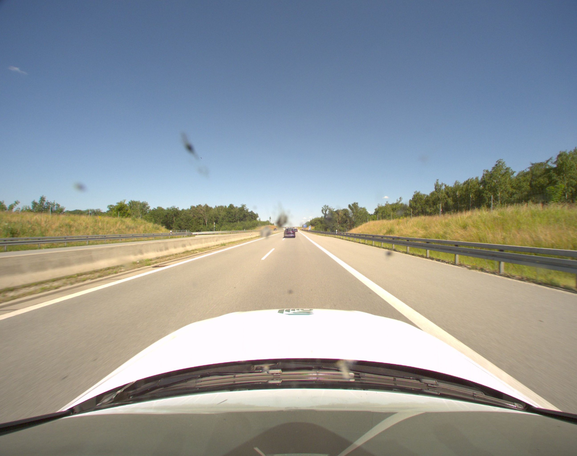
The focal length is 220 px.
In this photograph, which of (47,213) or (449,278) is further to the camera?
(47,213)

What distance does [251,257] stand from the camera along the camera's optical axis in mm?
11591

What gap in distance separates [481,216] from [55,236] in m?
36.9

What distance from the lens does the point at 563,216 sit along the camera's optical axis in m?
9.94

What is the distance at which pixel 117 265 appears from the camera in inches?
331

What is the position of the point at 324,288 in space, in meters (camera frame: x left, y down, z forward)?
(-0.81, 1.54, 5.49)

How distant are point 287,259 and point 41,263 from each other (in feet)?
27.2

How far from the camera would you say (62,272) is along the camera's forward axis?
21.3ft

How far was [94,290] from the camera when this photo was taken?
5585 millimetres

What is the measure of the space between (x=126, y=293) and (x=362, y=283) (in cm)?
590

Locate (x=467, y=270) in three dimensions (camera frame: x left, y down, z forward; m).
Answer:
(-5.98, 1.48, 7.37)

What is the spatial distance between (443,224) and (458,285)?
13664 mm

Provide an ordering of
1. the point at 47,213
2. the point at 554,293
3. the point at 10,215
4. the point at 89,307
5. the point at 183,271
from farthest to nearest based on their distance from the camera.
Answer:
1. the point at 47,213
2. the point at 10,215
3. the point at 183,271
4. the point at 554,293
5. the point at 89,307

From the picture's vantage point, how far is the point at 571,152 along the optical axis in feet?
147

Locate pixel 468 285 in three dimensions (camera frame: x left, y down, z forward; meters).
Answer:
(-4.51, 1.49, 5.53)

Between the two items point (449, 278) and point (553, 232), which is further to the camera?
point (553, 232)

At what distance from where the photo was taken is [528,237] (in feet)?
32.5

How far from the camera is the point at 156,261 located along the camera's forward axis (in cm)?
996

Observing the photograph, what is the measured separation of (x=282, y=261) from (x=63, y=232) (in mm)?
27490

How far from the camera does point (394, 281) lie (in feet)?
19.7

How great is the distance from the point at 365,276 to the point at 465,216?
12841 millimetres

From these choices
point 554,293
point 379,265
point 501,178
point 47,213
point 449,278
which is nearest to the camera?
point 554,293

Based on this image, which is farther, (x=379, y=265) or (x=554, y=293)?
(x=379, y=265)
